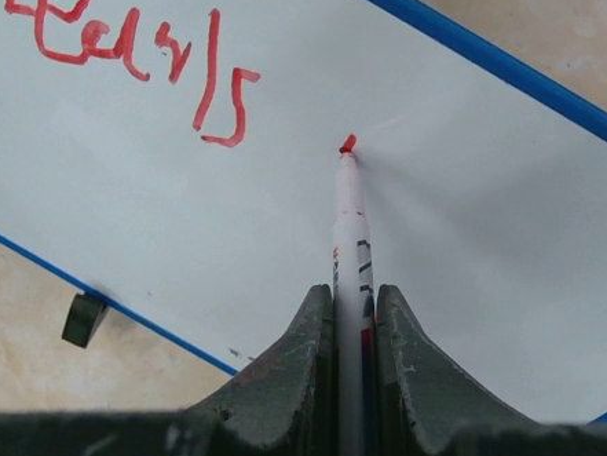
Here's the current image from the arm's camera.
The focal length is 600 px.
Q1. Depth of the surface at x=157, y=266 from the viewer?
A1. 0.278 m

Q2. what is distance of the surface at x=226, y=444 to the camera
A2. 0.034 m

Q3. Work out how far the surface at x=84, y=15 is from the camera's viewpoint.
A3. 0.197 m

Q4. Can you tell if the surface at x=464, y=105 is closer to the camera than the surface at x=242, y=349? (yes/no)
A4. yes

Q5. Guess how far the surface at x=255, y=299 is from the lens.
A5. 0.267 m

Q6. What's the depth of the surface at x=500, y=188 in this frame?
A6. 0.179 m

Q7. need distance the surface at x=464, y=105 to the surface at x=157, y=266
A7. 0.166 m

